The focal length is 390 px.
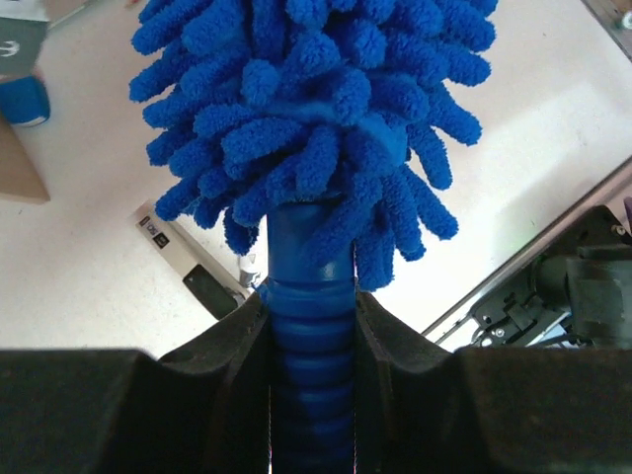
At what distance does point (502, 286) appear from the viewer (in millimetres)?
438

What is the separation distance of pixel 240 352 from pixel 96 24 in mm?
502

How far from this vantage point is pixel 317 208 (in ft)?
0.329

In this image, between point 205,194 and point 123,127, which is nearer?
point 205,194

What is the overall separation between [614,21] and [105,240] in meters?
0.640

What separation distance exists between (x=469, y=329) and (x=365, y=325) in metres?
0.397

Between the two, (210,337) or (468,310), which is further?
(468,310)

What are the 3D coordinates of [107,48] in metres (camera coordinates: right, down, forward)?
(-0.237, -0.213, 0.435)

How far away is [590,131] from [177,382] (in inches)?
21.44

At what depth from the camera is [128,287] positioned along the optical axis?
433 mm

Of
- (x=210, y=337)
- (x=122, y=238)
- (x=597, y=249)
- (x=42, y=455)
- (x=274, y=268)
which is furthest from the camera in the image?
(x=122, y=238)

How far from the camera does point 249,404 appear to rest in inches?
2.88

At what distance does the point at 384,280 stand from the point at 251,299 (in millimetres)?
40

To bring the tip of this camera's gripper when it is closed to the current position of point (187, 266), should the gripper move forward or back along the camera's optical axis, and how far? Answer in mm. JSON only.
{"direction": "forward", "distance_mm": 239}

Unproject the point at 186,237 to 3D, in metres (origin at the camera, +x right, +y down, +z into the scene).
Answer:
(-0.143, 0.001, 0.425)

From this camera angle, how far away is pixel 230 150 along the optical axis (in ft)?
0.293

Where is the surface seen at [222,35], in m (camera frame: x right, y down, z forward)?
(-0.022, -0.047, 0.090)

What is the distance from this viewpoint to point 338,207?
3.88 inches

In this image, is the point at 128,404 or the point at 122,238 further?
the point at 122,238

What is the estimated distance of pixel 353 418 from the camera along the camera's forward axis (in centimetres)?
10.6

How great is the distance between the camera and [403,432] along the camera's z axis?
0.197ft

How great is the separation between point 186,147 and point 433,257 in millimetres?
387

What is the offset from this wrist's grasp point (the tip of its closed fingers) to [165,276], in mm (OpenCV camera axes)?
(-168, 28, 285)

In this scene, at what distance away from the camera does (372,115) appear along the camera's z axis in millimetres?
92

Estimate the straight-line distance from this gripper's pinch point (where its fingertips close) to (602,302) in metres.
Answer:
0.297

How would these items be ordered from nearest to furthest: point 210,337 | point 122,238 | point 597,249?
1. point 210,337
2. point 597,249
3. point 122,238

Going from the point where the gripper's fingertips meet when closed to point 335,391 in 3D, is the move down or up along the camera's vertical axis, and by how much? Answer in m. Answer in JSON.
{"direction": "down", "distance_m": 0.023}
